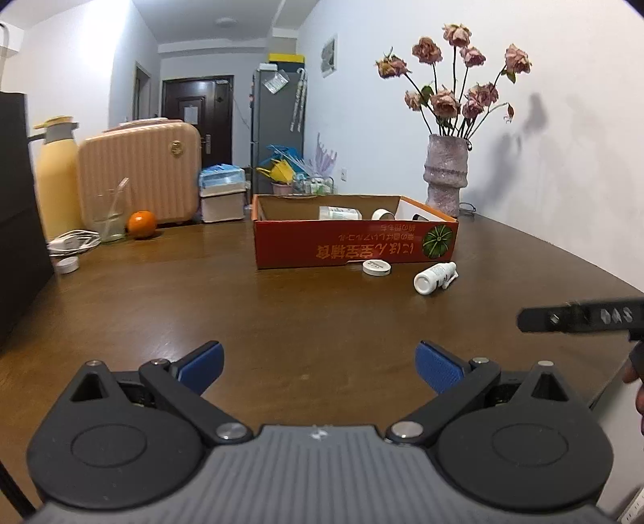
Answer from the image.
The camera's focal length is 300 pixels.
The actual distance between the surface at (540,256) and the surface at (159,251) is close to 78 centimeters.
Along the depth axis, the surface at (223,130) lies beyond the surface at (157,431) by 418 centimeters.
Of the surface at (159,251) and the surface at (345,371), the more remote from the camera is the surface at (159,251).
